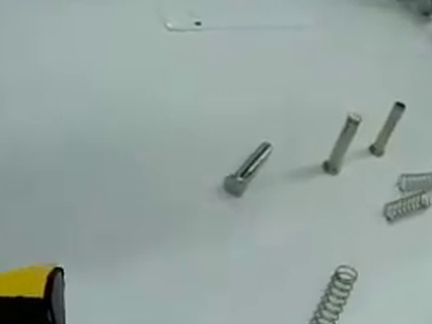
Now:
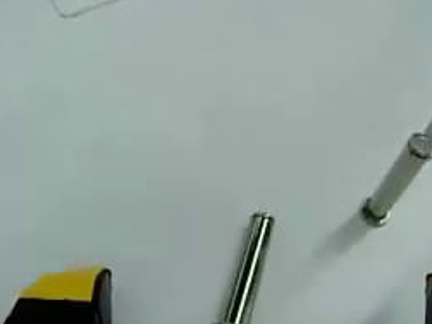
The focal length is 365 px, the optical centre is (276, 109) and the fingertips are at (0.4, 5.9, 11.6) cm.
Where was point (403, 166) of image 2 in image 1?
[345, 131]
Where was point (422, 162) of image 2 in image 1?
[356, 131]
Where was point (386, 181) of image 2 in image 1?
[336, 146]
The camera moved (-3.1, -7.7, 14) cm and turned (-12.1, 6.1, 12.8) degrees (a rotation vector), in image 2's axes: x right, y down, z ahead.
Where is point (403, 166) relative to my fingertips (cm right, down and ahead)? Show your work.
Same point in image 1: (345, 131)
Lens distortion: small
With the camera's turn undone = (345, 131) rotated by (12.1, -6.1, -12.8) degrees = (301, 43)
Disparity in y = 43 − 166 = -123 px
Pixels from centre = 43 − 109 = -66 px
Depth = (focal length × move down − pixels from centre × move ahead) / disparity = (365 × (-7.7) − (-66) × 14) / (-123) = (-2810.5 − (-924)) / (-123) = -1886.5 / (-123) = 15.3 cm
Right of the camera ≈ 5.7 cm
Down from the camera ≈ 2.5 cm
From the fingertips = (right, down, depth) − fingertips = (5.7, 2.5, 15.3) − (0.4, 5.9, 11.6) = (5.3, -3.4, 3.7) cm
Between the fingers? no
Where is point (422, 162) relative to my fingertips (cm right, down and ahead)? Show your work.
Same point in image 1: (356, 131)
Lens distortion: noticeable, but triangulation still works here
With the camera's turn undone = (356, 131) rotated by (12.1, -6.1, -12.8) degrees = (311, 40)
Disparity in y = 40 − 162 = -122 px
Pixels from centre = 40 − 109 = -69 px
Depth = (focal length × move down − pixels from centre × move ahead) / disparity = (365 × (-7.7) − (-69) × 14) / (-122) = (-2810.5 − (-966)) / (-122) = -1844.5 / (-122) = 15.1 cm
Right of the camera ≈ 6.5 cm
Down from the camera ≈ 2.4 cm
From the fingertips = (right, down, depth) − fingertips = (6.5, 2.4, 15.1) − (0.4, 5.9, 11.6) = (6.1, -3.5, 3.5) cm
Between the fingers? no
